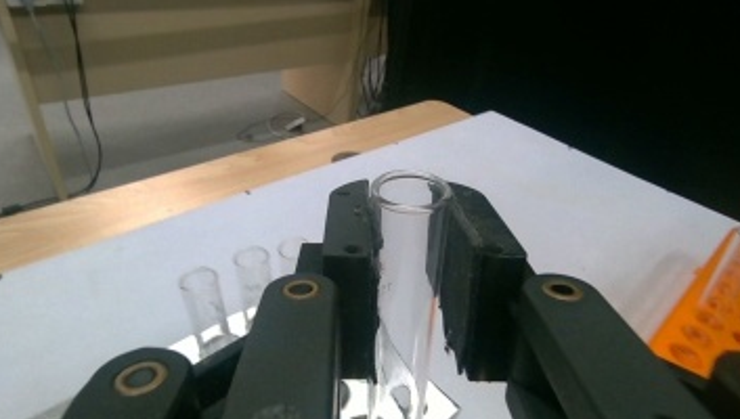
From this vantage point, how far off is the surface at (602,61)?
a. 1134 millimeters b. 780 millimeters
a. 1134 millimeters
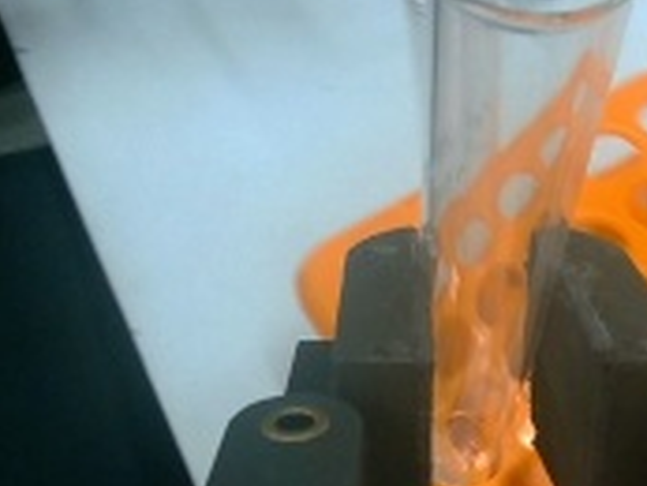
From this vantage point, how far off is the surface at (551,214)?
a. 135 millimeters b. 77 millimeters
b. 77 millimeters
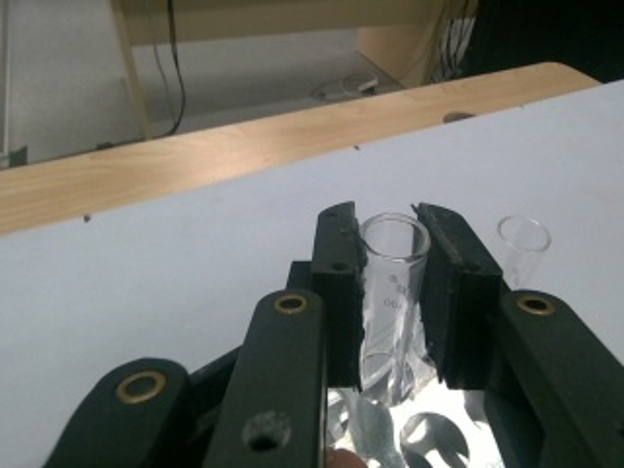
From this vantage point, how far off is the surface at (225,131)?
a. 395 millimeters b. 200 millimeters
a. 395 millimeters
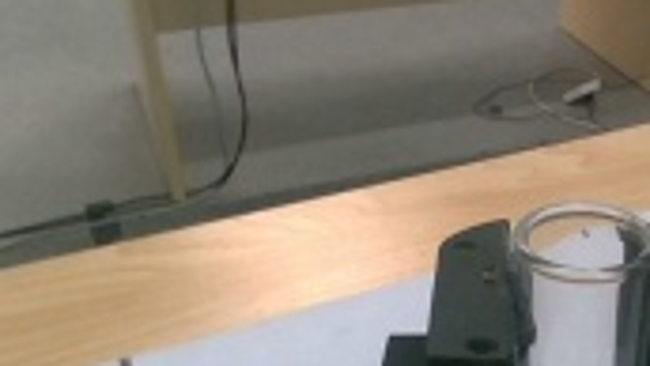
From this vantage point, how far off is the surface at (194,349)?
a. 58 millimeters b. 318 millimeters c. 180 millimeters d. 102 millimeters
b. 318 millimeters
